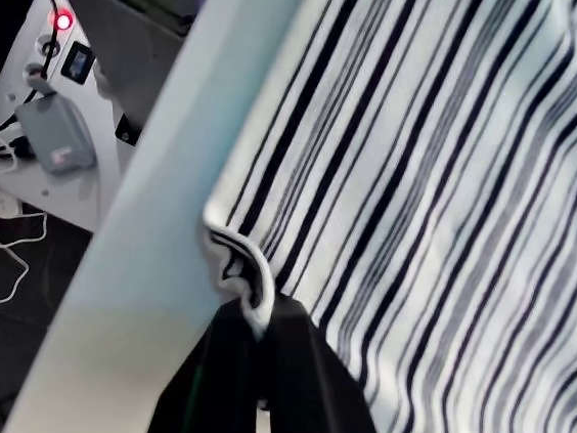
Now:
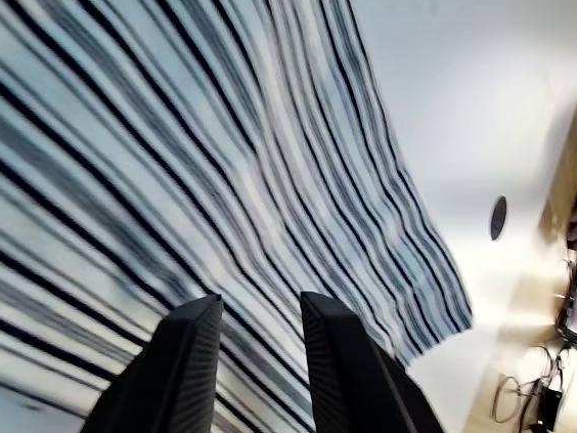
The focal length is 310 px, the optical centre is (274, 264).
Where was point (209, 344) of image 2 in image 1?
on the gripper
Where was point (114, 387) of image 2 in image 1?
on the gripper
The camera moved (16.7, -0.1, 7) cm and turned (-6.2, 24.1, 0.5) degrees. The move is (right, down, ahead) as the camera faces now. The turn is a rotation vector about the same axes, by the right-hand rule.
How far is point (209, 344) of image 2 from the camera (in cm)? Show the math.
Same point in image 1: it moves with the camera, so can't triangulate
Depth by eye ≈ 8.3 cm
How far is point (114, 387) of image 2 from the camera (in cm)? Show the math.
Same point in image 1: it moves with the camera, so can't triangulate
Depth by eye ≈ 6.3 cm
